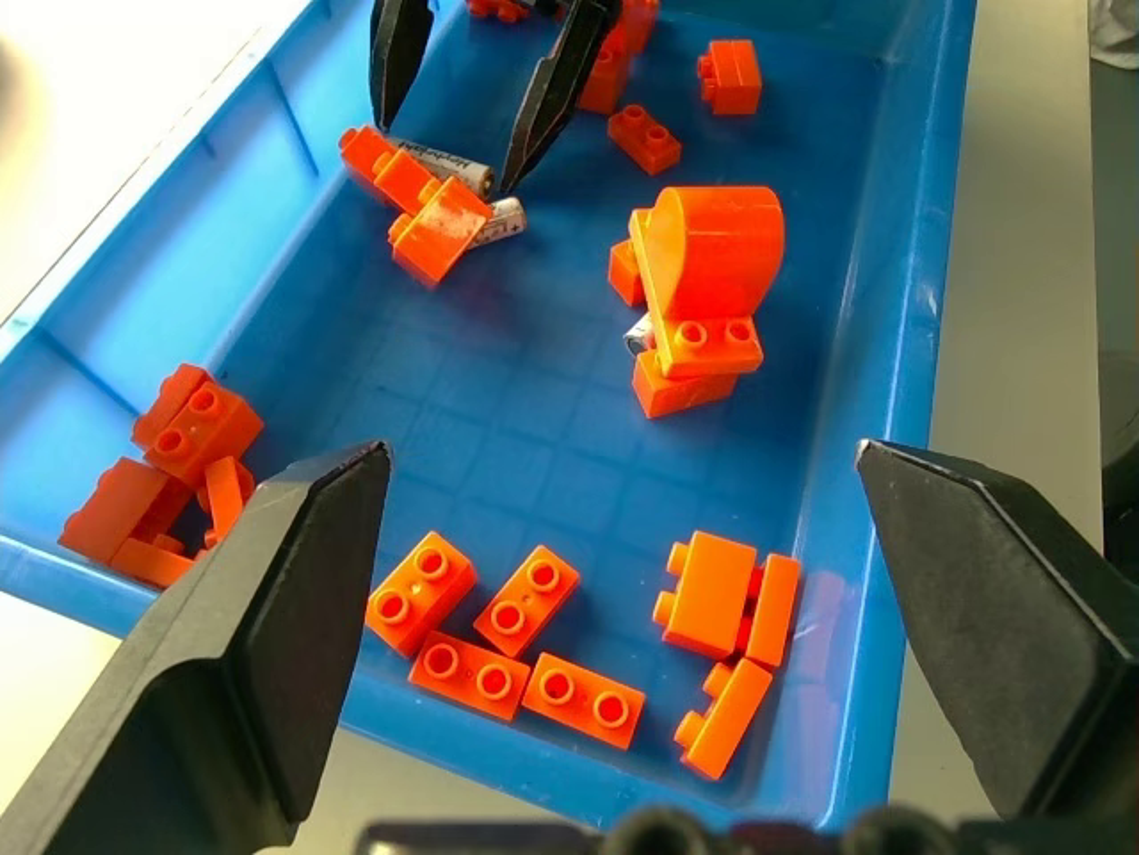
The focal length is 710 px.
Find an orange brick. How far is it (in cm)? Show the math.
Position in the image: (543, 583)
Edge pixels: (492, 644), (562, 560)
Span in pixels = √((562 - 492)² + (644 - 560)²) = 109 px
Physical span ≈ 2.8 cm
Distance = focal length × physical span / span in pixels = 710 × 2.8 / 109 = 18.2 cm
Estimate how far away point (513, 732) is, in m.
0.134
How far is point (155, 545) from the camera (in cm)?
19.3
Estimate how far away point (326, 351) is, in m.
0.237
